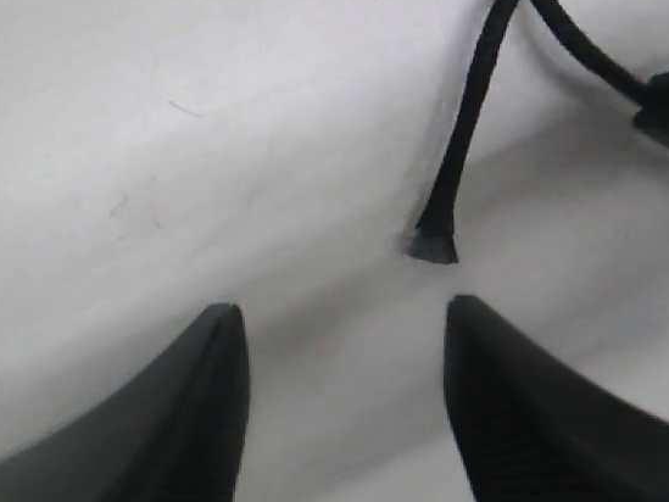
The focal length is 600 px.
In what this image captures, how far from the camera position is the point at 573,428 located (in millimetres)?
70

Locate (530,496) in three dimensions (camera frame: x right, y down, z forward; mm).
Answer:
(24, 30, 76)

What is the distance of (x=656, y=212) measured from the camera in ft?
0.69

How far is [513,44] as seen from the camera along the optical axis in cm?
19.6

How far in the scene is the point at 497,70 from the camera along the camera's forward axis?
196 mm

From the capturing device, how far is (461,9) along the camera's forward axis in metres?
0.19

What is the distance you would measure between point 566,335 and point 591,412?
0.486ft

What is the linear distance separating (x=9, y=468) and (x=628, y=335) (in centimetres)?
20.6

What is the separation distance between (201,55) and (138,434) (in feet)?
0.45

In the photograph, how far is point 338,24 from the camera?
18.7cm

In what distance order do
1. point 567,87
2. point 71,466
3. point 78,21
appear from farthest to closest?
1. point 567,87
2. point 78,21
3. point 71,466

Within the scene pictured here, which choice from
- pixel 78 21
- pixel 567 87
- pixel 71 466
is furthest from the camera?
pixel 567 87

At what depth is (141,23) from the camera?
17.9 cm

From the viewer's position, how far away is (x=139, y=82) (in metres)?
0.18

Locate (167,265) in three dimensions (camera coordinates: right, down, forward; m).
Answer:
(-0.052, 0.004, 0.190)

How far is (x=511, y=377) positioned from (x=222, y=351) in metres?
0.04

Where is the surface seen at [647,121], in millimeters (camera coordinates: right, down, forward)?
(104, -43, 198)

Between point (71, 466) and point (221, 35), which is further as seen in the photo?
point (221, 35)

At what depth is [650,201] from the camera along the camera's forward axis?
0.21m

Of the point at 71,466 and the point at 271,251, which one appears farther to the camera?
the point at 271,251
